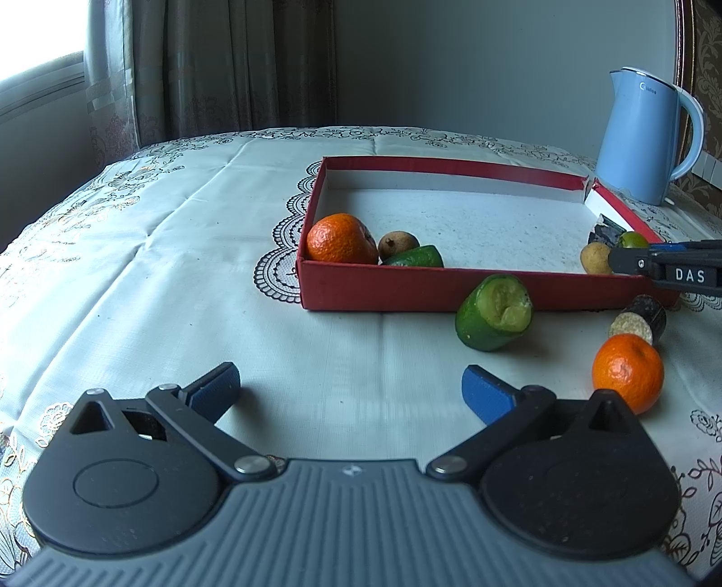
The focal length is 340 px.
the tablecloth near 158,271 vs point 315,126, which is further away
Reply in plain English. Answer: Point 315,126, it's more distant.
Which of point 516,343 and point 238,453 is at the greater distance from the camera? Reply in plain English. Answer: It would be point 516,343.
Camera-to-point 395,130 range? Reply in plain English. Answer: Looks like 56.2 centimetres.
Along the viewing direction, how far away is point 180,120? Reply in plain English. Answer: About 62.8 centimetres from the camera.
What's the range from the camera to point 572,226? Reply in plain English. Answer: The camera is 28.6 centimetres from point 572,226.
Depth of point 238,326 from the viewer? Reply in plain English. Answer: I'd estimate 18.1 centimetres.
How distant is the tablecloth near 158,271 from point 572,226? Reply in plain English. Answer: The distance is about 37.7 centimetres.
